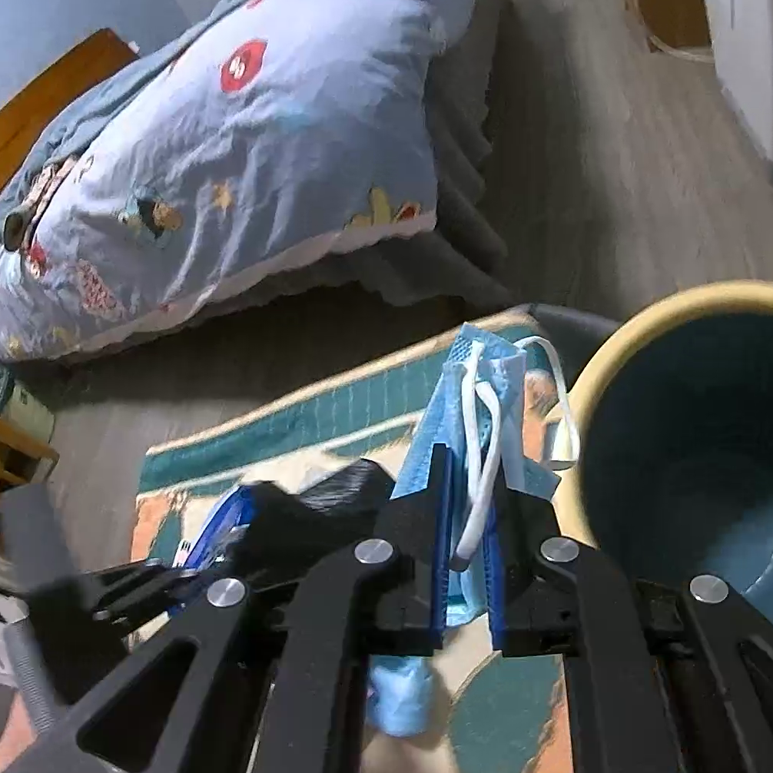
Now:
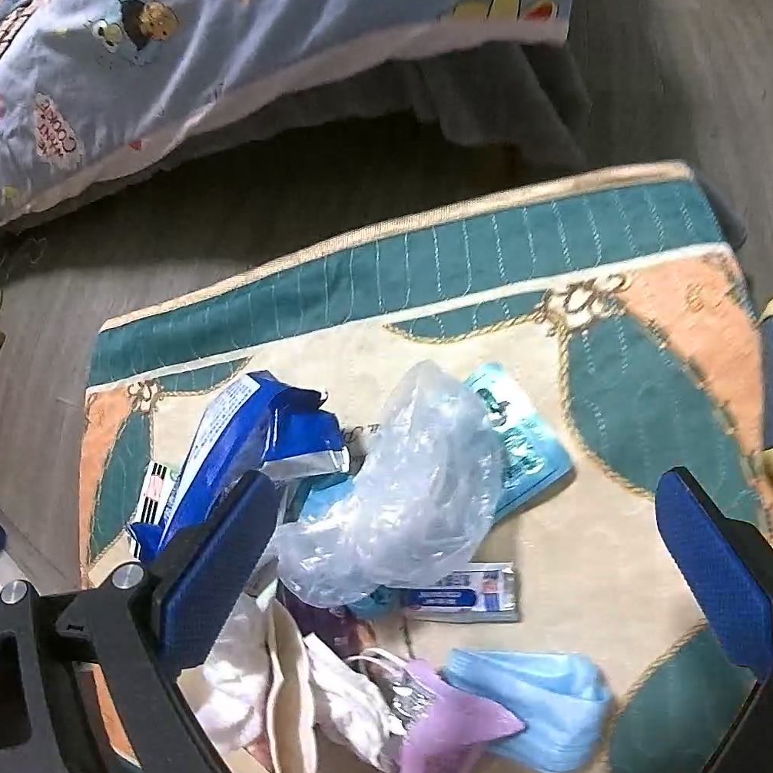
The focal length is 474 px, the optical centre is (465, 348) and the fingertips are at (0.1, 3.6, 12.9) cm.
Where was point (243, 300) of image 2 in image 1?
[238, 436]
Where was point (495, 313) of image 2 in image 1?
[381, 439]
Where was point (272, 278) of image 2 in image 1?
[255, 422]
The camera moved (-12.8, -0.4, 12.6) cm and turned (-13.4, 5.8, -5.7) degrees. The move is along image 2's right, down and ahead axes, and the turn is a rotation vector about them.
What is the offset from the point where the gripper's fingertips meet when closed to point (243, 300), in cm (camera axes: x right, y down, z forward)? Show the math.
In image 1: (238, 436)
Lens distortion: too large to triangulate
Depth by eye ≈ 29.8 cm
Right of the camera ≈ -15.2 cm
Down from the camera ≈ -3.3 cm
Offset = (right, down, depth) − fingertips = (-15.2, -3.3, 29.8) − (0.1, 3.6, 12.9) = (-15.3, -6.9, 16.9) cm
Is that point where the fingertips would close? no
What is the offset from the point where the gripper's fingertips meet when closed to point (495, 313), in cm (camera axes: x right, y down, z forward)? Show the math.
In image 1: (381, 439)
Lens distortion: small
Corrected for the turn = (381, 439) rotated by (13.4, -5.8, 5.7) degrees = (329, 317)
Disparity in x = 329 − 495 = -166 px
Pixels from centre = 329 − 465 = -136 px
Depth = (focal length × move right − pixels from centre × move ahead) / disparity = (474 × (-12.8) − (-136) × 12.6) / (-166) = (-6067.2 − (-1713.6)) / (-166) = -4353.6 / (-166) = 26.2 cm
Right of the camera = (x − centre x) × depth / focal length = (495 − 465) × 26.2 / 474 = 1.7 cm
Down from the camera = (y − centre y) × depth / focal length = (313 − 348) × 26.2 / 474 = -1.9 cm
Offset = (right, down, depth) − fingertips = (1.7, -1.9, 26.2) − (0.1, 3.6, 12.9) = (1.6, -5.5, 13.3) cm
Is that point where the fingertips would close? no
